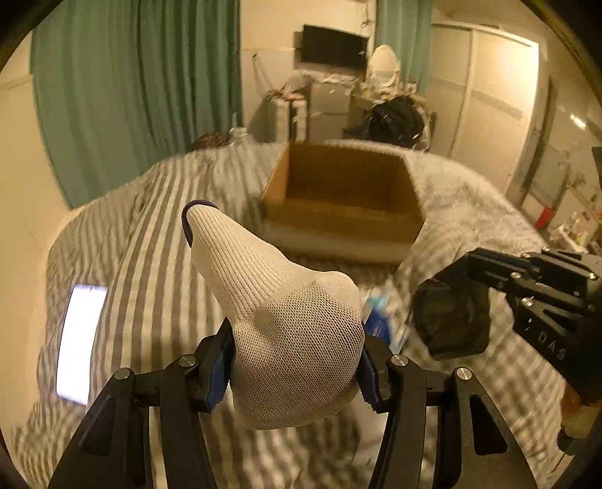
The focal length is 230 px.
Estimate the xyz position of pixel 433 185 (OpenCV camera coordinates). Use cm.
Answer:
(31.8, -16.2, 43.2)

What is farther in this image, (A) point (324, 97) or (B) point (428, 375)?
(A) point (324, 97)

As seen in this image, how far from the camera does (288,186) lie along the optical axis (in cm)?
43.6

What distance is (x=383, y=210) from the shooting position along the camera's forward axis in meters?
0.418

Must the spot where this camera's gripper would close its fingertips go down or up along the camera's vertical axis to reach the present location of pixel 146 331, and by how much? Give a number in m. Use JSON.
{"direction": "down", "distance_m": 0.030}

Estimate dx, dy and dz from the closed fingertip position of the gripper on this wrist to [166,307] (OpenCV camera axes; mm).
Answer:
(-121, 13, 65)

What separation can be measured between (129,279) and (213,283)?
0.545 ft

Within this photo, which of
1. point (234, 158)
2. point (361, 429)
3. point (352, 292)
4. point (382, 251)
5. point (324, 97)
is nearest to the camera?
point (352, 292)

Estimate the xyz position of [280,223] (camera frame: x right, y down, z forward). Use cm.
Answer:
(-1.5, -4.4, 30.4)

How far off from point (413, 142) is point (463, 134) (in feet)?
4.565

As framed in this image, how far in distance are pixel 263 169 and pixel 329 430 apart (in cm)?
49.1

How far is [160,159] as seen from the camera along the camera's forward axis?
185.5cm

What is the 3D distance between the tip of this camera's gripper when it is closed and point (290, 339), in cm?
4.9

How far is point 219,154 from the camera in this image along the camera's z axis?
52.1 cm

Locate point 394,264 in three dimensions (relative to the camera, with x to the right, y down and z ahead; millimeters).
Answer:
(159, 11, 333)

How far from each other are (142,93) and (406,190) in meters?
2.239

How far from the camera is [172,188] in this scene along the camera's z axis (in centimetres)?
33.5

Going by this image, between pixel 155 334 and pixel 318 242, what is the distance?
233 millimetres

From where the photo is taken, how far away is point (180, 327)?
19.1cm

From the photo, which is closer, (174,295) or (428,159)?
(174,295)

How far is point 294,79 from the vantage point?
1.721 metres

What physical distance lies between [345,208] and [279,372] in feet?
1.250

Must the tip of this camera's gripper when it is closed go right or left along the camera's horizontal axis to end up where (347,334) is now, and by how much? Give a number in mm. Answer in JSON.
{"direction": "right", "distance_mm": 22}

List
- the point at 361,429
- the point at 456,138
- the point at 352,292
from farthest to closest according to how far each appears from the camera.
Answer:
the point at 456,138 → the point at 361,429 → the point at 352,292

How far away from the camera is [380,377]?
0.070 metres

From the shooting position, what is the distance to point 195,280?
24.2cm

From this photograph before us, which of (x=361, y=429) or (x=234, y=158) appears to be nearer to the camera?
(x=361, y=429)
